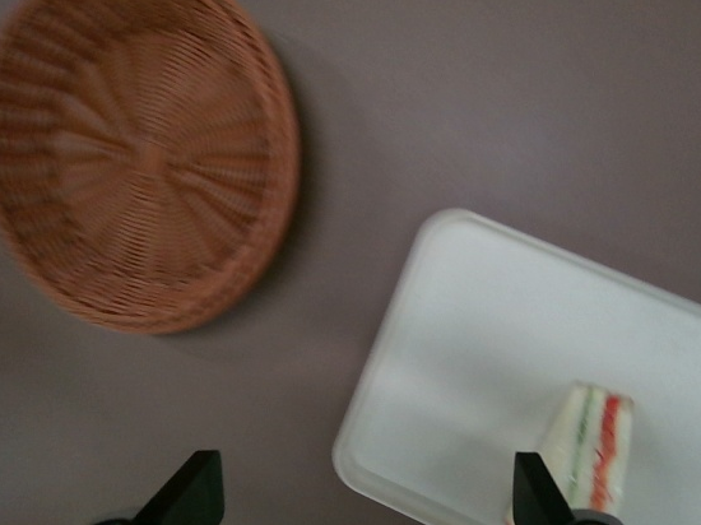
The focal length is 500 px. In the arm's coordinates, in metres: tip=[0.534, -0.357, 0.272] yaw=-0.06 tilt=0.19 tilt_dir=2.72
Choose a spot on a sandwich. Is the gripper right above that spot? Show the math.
Sandwich: at (589, 444)
Where the gripper would land: (447, 330)
Gap right in the picture ≈ 0.116 m
Gap up in the picture ≈ -0.089 m
Picture right, in the arm's axes = (cos(yaw), sin(yaw)) = (cos(-0.06), sin(-0.06)) = (0.998, -0.060)
Picture up, in the arm's axes = (-sin(yaw), cos(yaw)) = (0.060, 0.998)
Move = gap right × picture right + gap up × picture up = 0.116 × (0.998, -0.060) + (-0.089) × (0.060, 0.998) = (0.110, -0.096) m
Goal = tip + move = (0.534, -0.357) + (0.110, -0.096) = (0.644, -0.453) m
Distance to move = √(0.110² + (-0.096)²) = 0.146 m
Lined up (within 0.02 m)? 0.146 ≥ 0.02, so no
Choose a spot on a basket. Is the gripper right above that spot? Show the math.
Basket: at (138, 154)
Where the gripper would land: (447, 330)
Gap right in the picture ≈ -0.272 m
Gap up in the picture ≈ 0.154 m
Picture right, in the arm's axes = (cos(yaw), sin(yaw)) = (cos(-0.06), sin(-0.06)) = (0.998, -0.060)
Picture up, in the arm's axes = (-sin(yaw), cos(yaw)) = (0.060, 0.998)
Move = gap right × picture right + gap up × picture up = -0.272 × (0.998, -0.060) + 0.154 × (0.060, 0.998) = (-0.262, 0.170) m
Goal = tip + move = (0.534, -0.357) + (-0.262, 0.170) = (0.272, -0.187) m
Distance to move = √((-0.262)² + 0.170²) = 0.312 m
Lined up (within 0.02 m)? 0.312 ≥ 0.02, so no
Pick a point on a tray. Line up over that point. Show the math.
Tray: at (509, 320)
Where the gripper would land: (447, 330)
Gap right in the picture ≈ 0.051 m
Gap up in the picture ≈ 0.009 m
Picture right, in the arm's axes = (cos(yaw), sin(yaw)) = (cos(-0.06), sin(-0.06)) = (0.998, -0.060)
Picture up, in the arm's axes = (-sin(yaw), cos(yaw)) = (0.060, 0.998)
Move = gap right × picture right + gap up × picture up = 0.051 × (0.998, -0.060) + 0.009 × (0.060, 0.998) = (0.051, 0.006) m
Goal = tip + move = (0.534, -0.357) + (0.051, 0.006) = (0.585, -0.351) m
Distance to move = √(0.051² + 0.006²) = 0.051 m
Already lined up (within 0.02 m)? 0.051 ≥ 0.02, so no
